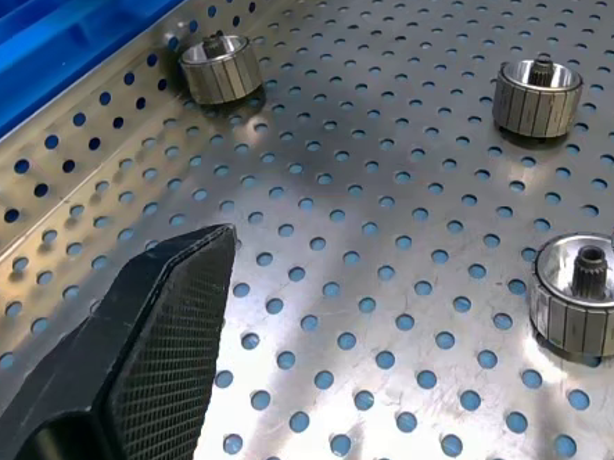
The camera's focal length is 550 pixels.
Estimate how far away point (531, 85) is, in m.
0.237
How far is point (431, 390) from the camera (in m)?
0.177
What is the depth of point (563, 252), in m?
0.191
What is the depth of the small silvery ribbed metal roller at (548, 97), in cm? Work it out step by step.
Real size ≈ 3.5 cm
Edges: (496, 85), (577, 105)
Apparent size = √((577 − 496)² + (105 − 85)²) = 83 px
Depth = focal length × real size ÷ apparent size = 550 × 3.5 ÷ 83 = 23.2 cm
